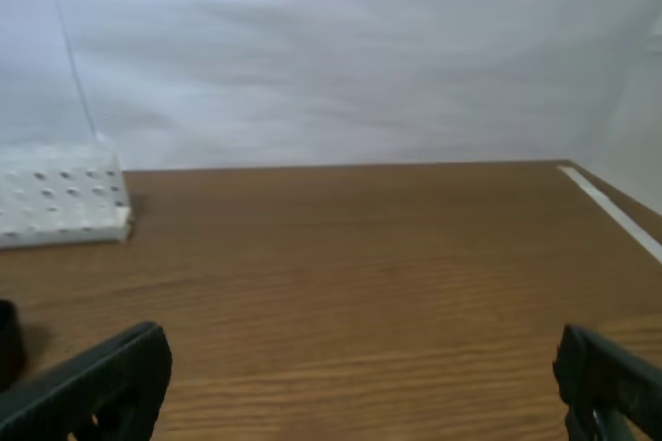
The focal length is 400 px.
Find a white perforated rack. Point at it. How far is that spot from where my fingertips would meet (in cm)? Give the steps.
Where the fingertips would meet: at (364, 343), depth ≈ 9.8 cm
White perforated rack: at (48, 189), depth ≈ 38.3 cm
Forward = object depth - fingertip depth = 38.3 - 9.8 = 28.5 cm
Right of the fingertips ≈ -30.5 cm
Down from the fingertips ≈ -6.3 cm
Total distance = sqrt(forward^2 + right^2 + down^2) = sqrt(28.5^2 + (-30.5)^2 + (-6.3)^2) = 42.2 cm
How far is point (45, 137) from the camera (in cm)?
52.8
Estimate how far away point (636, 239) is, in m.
0.50
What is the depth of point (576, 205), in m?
0.57
